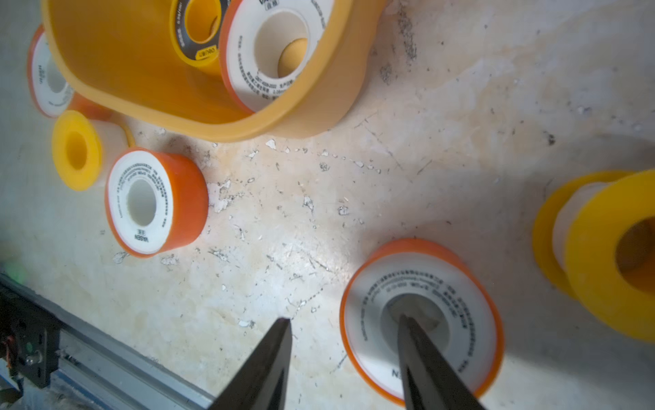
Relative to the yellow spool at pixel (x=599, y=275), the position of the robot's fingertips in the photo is lower.
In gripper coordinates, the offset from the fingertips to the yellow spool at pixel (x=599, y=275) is 3.6 inches right, 1.2 inches up and 0.0 inches back.
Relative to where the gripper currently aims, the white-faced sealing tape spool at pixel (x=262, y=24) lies 1.6 inches left and 4.4 inches up.
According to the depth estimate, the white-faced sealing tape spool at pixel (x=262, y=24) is 4.7 inches from the camera.
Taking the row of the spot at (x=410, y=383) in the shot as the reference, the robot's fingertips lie above it.
